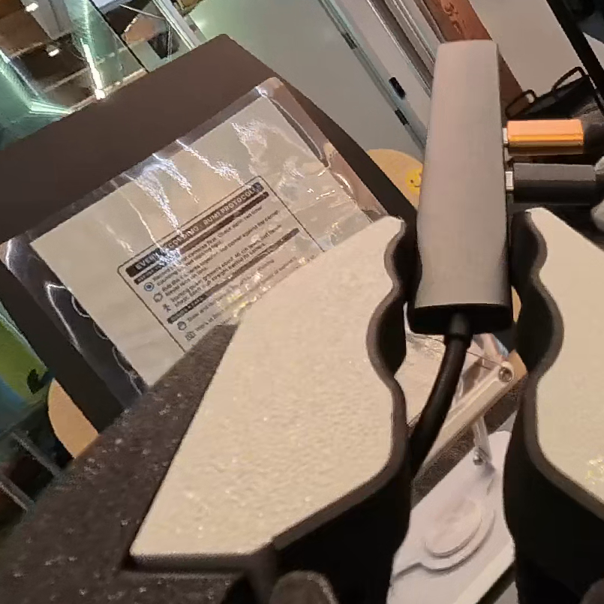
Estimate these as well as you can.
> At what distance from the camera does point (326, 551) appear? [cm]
approximately 7.1 cm
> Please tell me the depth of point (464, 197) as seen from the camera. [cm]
approximately 13.4 cm
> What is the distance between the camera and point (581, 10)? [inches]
approximately 92.9 in
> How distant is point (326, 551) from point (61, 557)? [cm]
approximately 2.7 cm
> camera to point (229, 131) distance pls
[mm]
approximately 514 mm
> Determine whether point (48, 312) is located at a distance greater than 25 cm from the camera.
yes
